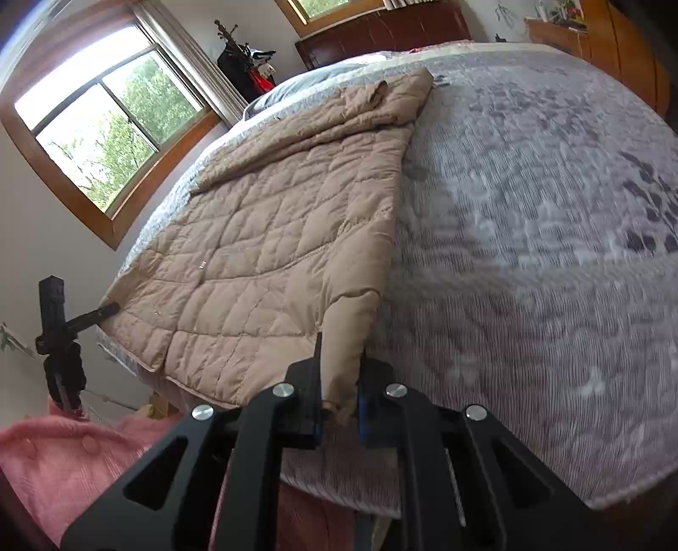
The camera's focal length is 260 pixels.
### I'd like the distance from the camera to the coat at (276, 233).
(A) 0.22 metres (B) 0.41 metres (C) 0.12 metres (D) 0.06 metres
(A)

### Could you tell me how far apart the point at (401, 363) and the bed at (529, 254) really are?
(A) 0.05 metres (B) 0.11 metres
(B)

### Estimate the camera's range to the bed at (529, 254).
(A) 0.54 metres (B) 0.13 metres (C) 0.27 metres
(B)

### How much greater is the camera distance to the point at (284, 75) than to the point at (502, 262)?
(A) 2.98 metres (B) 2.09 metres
(B)

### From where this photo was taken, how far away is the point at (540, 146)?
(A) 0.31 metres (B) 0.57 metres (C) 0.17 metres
(C)

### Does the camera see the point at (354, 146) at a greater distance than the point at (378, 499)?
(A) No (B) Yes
(B)

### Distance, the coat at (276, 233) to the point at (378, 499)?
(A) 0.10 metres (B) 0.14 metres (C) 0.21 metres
(C)

